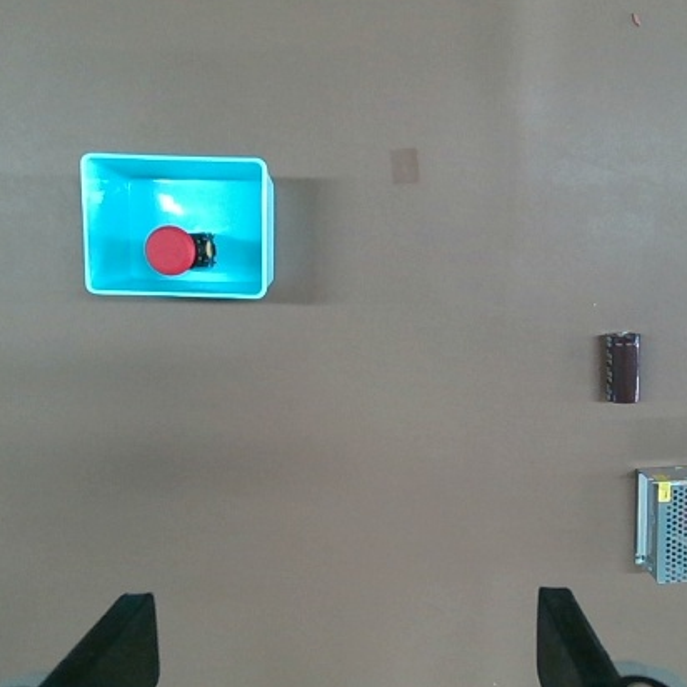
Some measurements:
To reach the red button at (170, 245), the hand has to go left.
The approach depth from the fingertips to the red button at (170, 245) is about 0.346 meters.
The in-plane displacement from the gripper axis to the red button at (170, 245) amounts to 0.161 meters to the left and 0.122 meters up.
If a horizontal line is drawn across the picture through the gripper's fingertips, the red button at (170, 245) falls above it.
